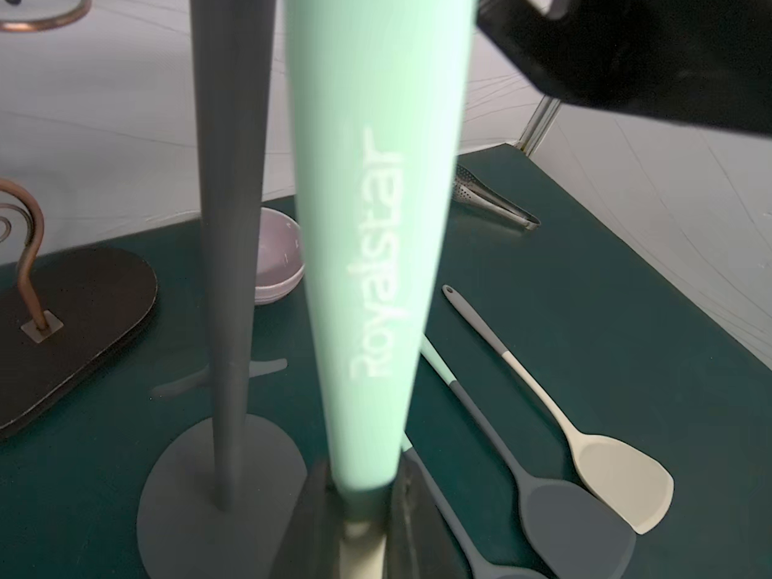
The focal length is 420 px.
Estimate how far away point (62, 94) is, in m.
0.36
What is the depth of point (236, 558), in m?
0.33
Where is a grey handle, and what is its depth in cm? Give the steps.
Pixel: (456, 300)
Edges: (442, 286), (505, 351)
Size in pixels = sqrt((505 - 442)^2 + (351 - 286)^2) = 91 px
Physical size ≈ 11.2 cm
Depth = focal length * physical size / size in pixels = 420 * 11.2 / 91 = 51.7 cm
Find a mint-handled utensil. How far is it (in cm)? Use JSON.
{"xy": [584, 542], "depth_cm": 38.1}
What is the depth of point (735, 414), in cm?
55.4
